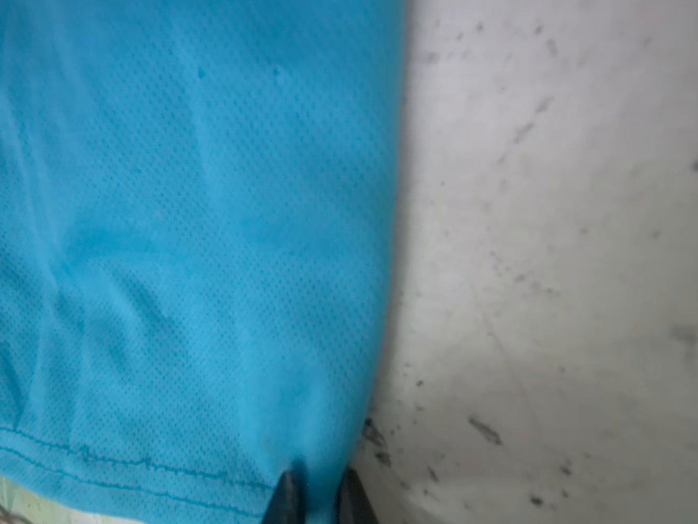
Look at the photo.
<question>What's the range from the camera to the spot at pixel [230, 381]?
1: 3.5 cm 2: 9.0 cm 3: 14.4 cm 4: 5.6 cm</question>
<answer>2: 9.0 cm</answer>
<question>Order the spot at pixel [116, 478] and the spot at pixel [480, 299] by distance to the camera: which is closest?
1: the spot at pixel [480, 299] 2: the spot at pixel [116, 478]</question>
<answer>1: the spot at pixel [480, 299]</answer>
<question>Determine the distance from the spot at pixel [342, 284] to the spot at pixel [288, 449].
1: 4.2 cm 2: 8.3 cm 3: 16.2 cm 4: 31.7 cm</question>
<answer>1: 4.2 cm</answer>
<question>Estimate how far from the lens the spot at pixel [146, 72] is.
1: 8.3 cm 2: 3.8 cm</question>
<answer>1: 8.3 cm</answer>
